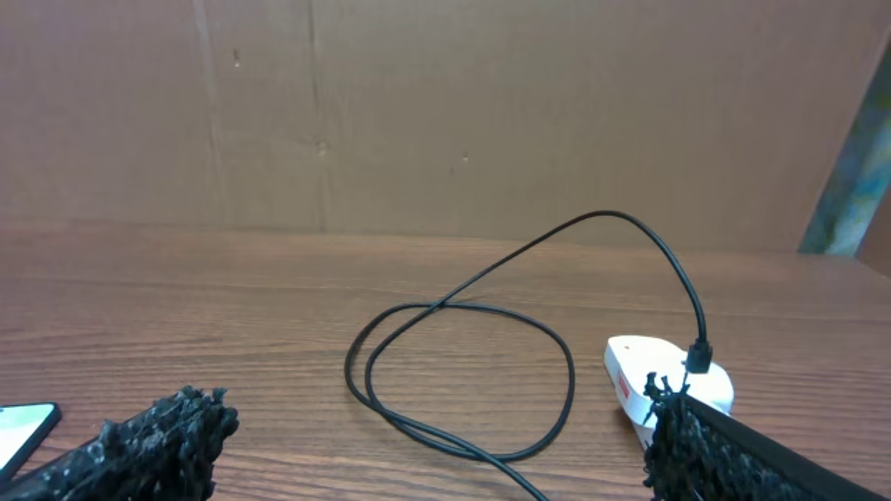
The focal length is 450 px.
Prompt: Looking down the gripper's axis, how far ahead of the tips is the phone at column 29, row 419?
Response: Approx. 16.2 cm.

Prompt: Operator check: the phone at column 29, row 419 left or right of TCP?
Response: Pretty sure it's left.

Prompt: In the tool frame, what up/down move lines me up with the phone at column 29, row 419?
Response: It's 16.8 cm down.

